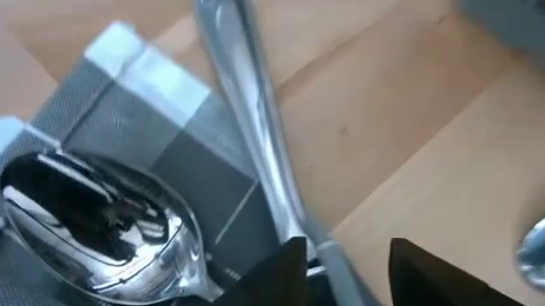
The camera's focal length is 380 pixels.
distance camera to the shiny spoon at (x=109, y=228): 11 centimetres
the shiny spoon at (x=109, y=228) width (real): 4 centimetres
